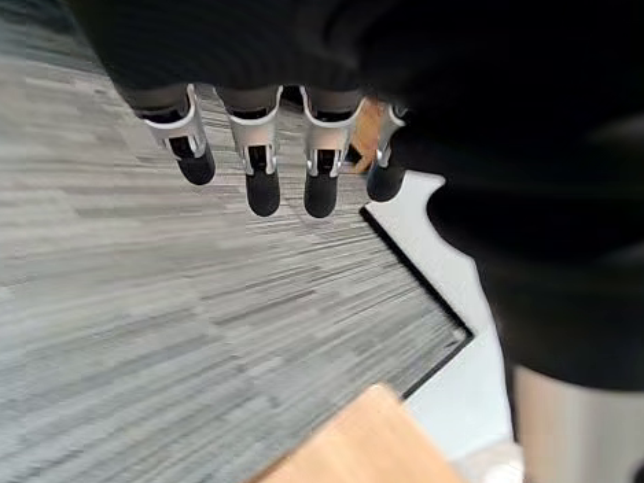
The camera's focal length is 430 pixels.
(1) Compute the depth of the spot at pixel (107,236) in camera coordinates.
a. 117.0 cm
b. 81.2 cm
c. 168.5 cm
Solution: b.
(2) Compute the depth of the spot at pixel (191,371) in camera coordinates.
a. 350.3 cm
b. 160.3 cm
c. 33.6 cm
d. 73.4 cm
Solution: d.
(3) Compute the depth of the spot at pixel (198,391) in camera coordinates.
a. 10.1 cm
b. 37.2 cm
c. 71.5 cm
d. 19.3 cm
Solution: c.
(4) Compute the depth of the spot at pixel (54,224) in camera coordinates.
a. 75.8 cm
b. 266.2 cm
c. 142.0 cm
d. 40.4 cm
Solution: a.
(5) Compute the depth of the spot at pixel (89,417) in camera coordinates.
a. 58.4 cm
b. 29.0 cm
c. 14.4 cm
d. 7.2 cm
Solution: a.
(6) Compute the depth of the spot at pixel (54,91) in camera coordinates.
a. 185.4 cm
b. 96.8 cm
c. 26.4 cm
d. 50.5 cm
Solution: b.
